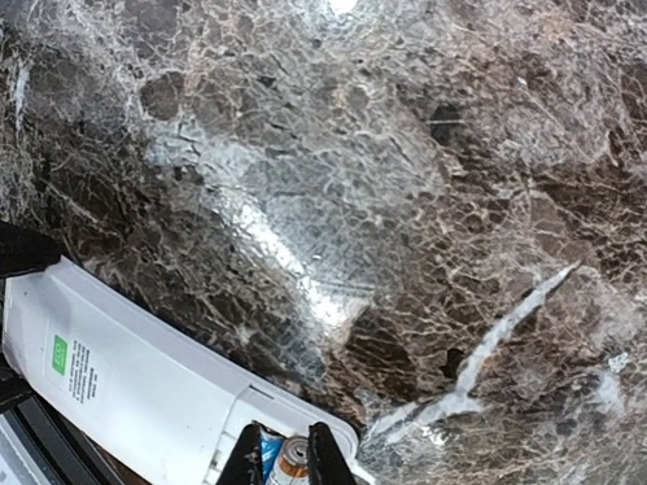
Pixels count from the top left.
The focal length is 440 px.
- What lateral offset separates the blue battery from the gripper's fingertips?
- 0.002 m left
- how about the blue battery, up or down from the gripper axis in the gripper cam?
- down
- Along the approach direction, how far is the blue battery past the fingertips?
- 0.010 m
